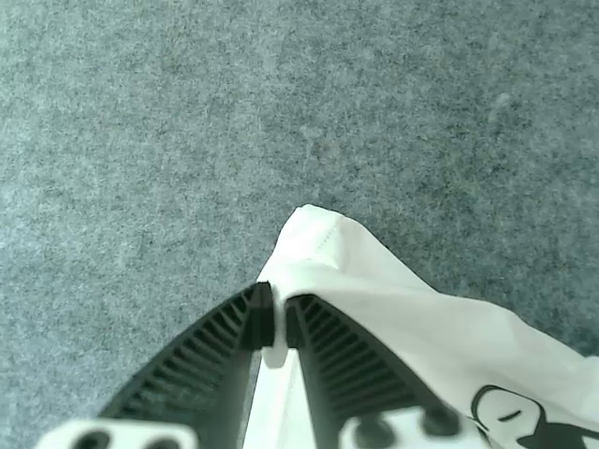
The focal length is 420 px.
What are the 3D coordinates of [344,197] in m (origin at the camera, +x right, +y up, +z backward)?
(0.024, 0.014, -0.216)

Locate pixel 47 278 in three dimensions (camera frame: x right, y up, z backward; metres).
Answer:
(-0.130, -0.027, -0.220)

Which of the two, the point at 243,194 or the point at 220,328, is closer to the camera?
the point at 220,328

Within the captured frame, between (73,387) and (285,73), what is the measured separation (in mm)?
194

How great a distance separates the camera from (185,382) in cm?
8.9

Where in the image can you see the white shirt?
(394, 323)

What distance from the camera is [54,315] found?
0.711 ft

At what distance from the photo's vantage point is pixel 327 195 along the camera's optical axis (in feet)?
0.712

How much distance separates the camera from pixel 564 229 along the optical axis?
0.209 m

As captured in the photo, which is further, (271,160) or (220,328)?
(271,160)

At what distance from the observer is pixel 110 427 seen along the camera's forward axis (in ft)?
0.238

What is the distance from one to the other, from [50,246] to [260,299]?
0.513 ft

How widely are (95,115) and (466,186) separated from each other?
0.199m

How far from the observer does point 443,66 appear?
0.223 m

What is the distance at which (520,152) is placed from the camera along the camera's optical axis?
0.215 metres

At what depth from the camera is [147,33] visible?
23.5cm

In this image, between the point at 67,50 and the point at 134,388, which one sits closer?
the point at 134,388
